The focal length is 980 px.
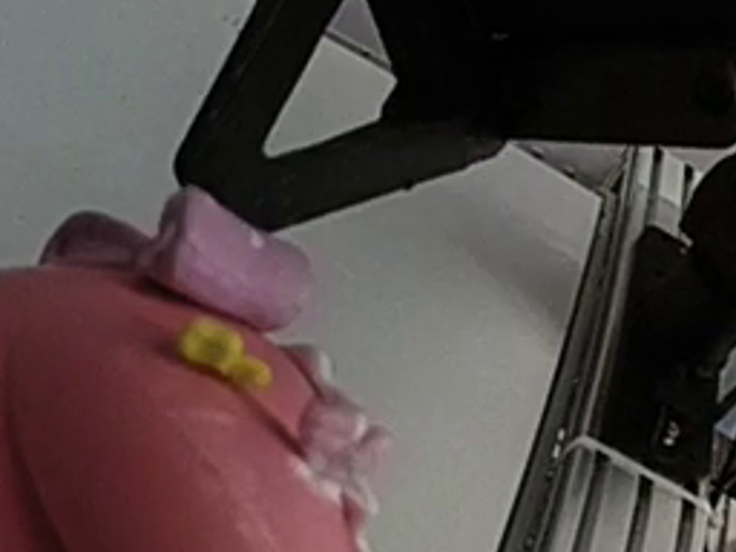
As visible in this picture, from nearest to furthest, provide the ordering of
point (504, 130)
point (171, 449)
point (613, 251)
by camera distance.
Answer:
point (171, 449) → point (504, 130) → point (613, 251)

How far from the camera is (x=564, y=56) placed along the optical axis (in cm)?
17.7

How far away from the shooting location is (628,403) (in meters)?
0.545

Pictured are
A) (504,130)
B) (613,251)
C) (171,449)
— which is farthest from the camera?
(613,251)

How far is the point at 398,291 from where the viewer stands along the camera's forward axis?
55.6 cm

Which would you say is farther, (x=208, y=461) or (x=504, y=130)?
(x=504, y=130)

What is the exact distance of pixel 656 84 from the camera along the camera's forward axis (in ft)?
0.544

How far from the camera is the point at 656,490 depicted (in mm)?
518

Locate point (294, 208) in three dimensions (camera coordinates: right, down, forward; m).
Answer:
(-0.011, -0.011, 0.153)

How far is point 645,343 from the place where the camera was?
579 mm

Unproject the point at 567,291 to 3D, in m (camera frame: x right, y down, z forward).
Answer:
(0.127, 0.011, 0.618)

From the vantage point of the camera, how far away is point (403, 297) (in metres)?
0.556

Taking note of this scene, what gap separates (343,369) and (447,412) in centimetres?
6.0

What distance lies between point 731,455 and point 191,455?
54.8cm

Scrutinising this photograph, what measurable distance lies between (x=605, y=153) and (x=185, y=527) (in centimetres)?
70.0

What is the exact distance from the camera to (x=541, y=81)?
0.183 metres

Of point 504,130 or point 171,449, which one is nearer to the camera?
point 171,449

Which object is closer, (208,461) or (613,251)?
(208,461)

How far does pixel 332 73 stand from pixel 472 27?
50.1 centimetres

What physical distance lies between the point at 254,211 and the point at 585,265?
524 millimetres

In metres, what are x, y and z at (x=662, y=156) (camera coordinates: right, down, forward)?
(0.234, -0.089, 0.750)

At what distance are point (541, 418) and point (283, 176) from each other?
416 millimetres

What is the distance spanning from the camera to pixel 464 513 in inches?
18.63
